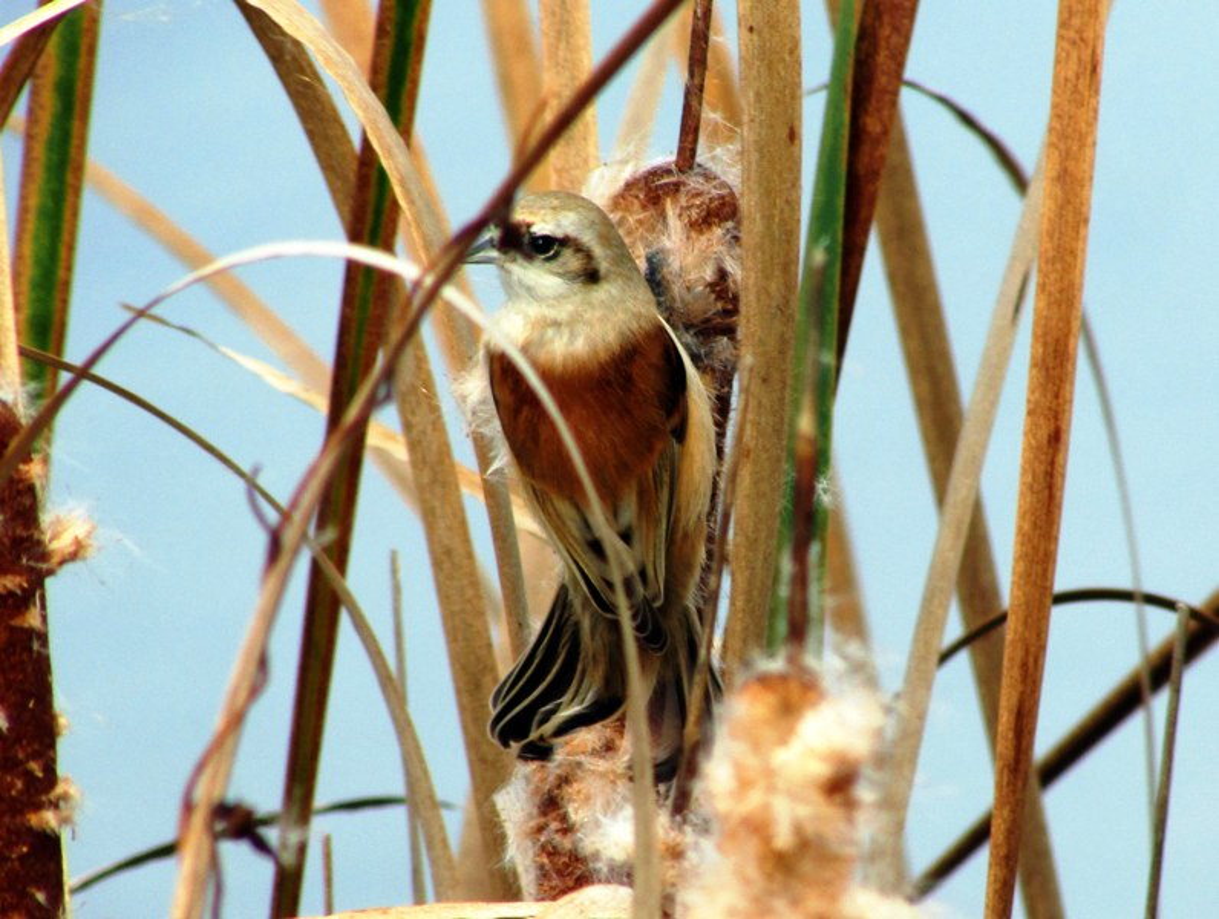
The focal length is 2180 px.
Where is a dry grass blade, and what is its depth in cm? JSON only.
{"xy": [937, 454], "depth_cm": 45.8}
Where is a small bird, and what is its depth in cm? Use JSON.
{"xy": [622, 463], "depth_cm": 39.9}
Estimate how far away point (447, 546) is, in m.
0.390
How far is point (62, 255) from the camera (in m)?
0.395
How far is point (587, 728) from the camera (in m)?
0.384
